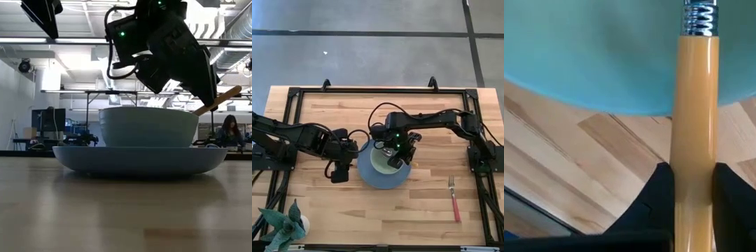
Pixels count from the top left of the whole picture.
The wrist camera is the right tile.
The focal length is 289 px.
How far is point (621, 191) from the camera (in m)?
0.317
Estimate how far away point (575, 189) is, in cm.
33.0
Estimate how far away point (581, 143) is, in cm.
26.5
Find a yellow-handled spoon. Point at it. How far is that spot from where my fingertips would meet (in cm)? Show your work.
Where the fingertips would meet: pixel (694, 177), depth ≈ 10.9 cm
Yellow-handled spoon: pixel (696, 93), depth ≈ 9.3 cm
Ahead = object depth - fingertip depth = 9.3 - 10.9 = -1.6 cm
Right of the fingertips ≈ -0.1 cm
Down from the fingertips ≈ -3.0 cm
Straight-line distance = √(ahead² + right² + down²) = √((-1.6)² + (-0.1)² + (-3.0)²) = 3.4 cm
